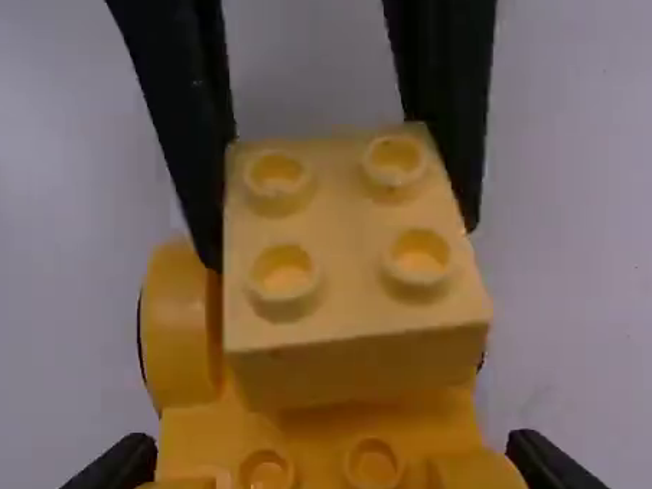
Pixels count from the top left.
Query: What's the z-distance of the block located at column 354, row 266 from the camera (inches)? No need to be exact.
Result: 3 inches
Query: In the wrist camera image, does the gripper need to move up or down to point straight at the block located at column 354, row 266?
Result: up
